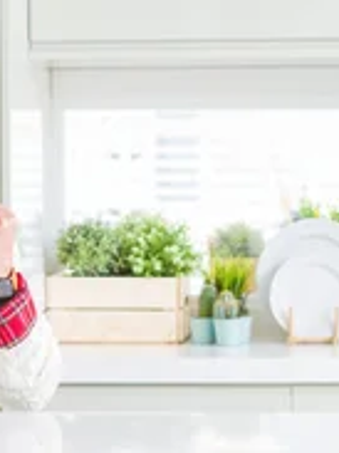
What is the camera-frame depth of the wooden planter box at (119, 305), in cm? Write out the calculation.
Edge pixels: (46, 308), (192, 310)
Real size across the view: about 30.1 cm
Size in pixels = sqrt((192 - 46)^2 + (310 - 308)^2) = 146 px
Focal length: about 1570 px
Distance = focal length * real size / size in pixels = 1570 * 30.1 / 146 = 323.7 cm
